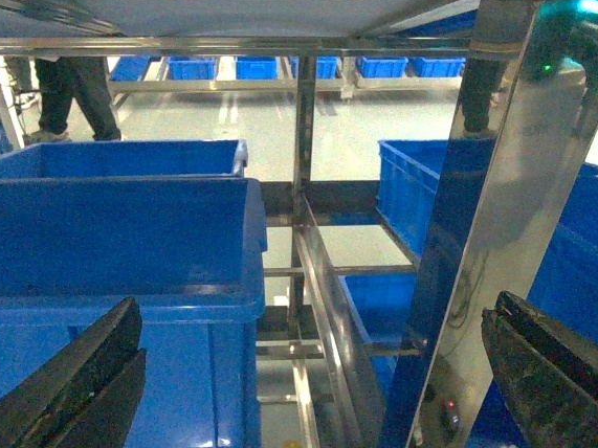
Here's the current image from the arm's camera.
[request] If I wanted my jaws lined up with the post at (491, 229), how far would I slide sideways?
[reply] 3.1 in to the right
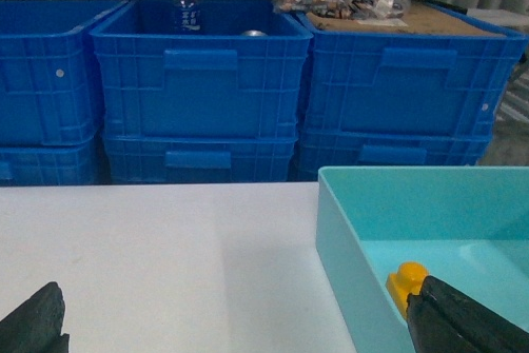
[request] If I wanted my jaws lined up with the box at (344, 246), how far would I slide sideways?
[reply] 4.8 in to the right
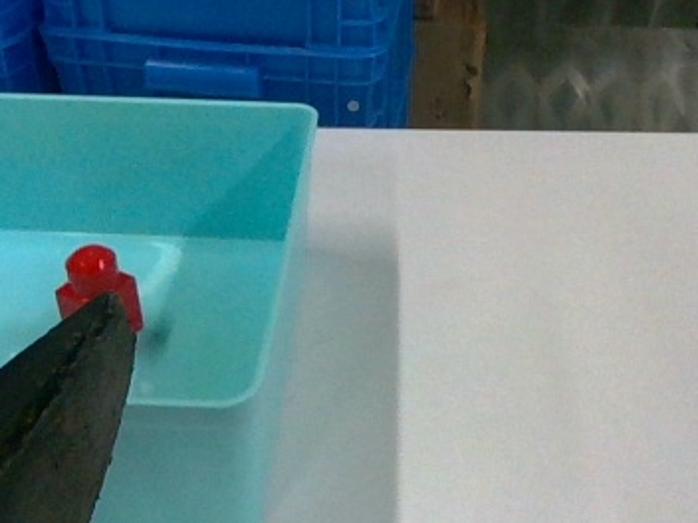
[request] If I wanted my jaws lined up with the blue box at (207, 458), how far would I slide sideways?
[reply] 3.0 in to the left
